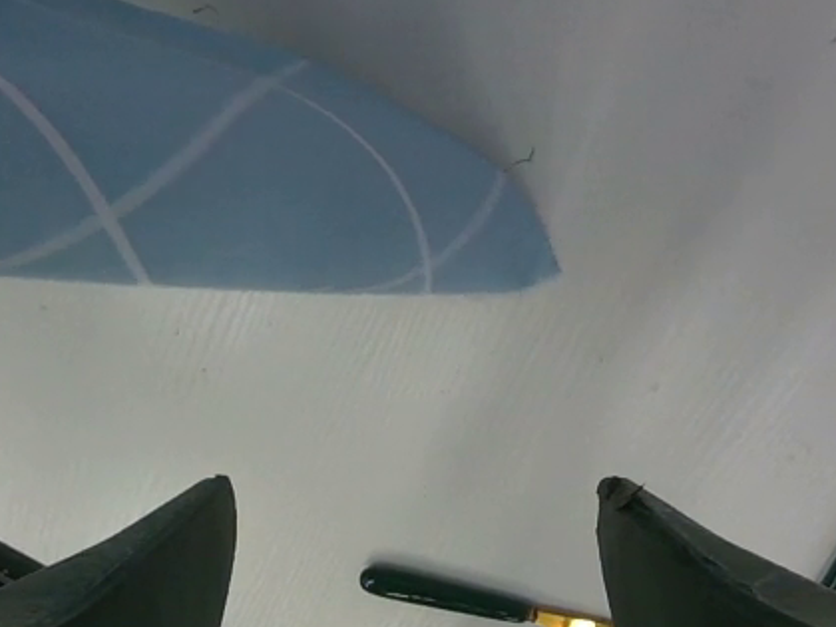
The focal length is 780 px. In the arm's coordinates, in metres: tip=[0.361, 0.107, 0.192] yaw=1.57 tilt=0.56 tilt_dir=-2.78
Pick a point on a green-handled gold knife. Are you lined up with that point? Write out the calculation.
Green-handled gold knife: pixel (391, 582)
Where the gripper would land: (512, 283)
Gap right in the picture: about -0.052 m
Gap up in the picture: about -0.150 m
Picture right, in the arm's axes = (cos(yaw), sin(yaw)) = (cos(1.57), sin(1.57)) = (0.001, 1.000)
Picture up, in the arm's axes = (-sin(yaw), cos(yaw)) = (-1.000, 0.001)
Move = gap right * picture right + gap up * picture up = -0.052 * (0.001, 1.000) + (-0.150) * (-1.000, 0.001) = (0.150, -0.052) m
Target = tip + move = (0.361, 0.107) + (0.150, -0.052) = (0.511, 0.055) m
Distance to move = sqrt(0.150^2 + (-0.052)^2) = 0.159 m
Lined up (within 0.02 m)? 0.159 >= 0.02, so no
